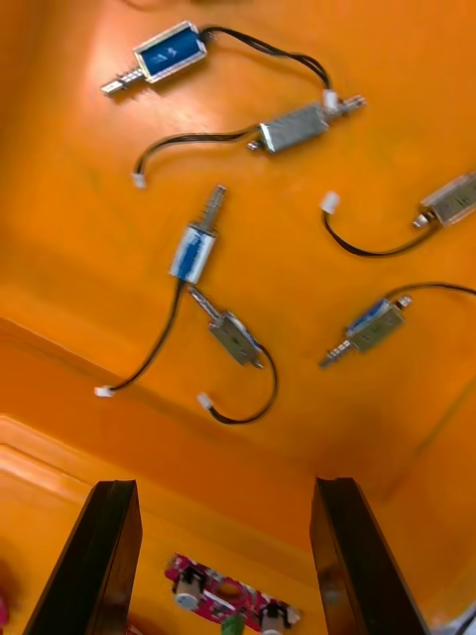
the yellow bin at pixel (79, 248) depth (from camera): 22cm
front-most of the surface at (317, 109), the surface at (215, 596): the surface at (317, 109)
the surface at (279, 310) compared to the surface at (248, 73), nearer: the surface at (248, 73)
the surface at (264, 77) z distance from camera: 19cm
